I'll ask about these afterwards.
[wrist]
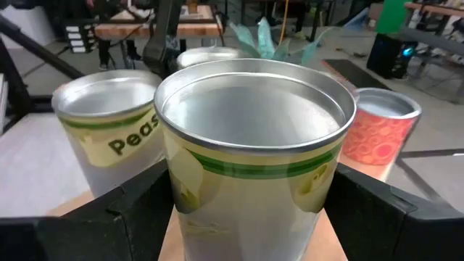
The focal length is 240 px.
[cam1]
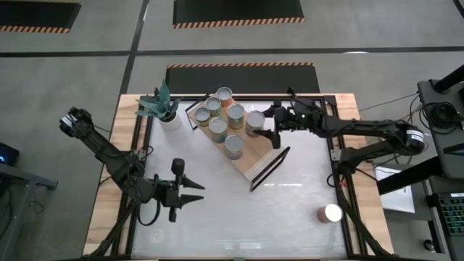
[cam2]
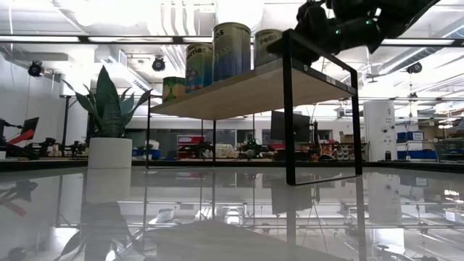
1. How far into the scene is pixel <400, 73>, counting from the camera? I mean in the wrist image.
The depth is 275.2 cm.
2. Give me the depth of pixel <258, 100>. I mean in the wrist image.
Somewhere near 9.2 cm.
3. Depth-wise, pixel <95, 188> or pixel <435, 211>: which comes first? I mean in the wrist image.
Pixel <435, 211> is nearer.
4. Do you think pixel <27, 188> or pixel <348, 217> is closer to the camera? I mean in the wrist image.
It looks like pixel <348, 217> is nearer.
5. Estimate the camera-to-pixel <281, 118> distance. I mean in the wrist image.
Roughly 8.2 cm from the viewpoint.
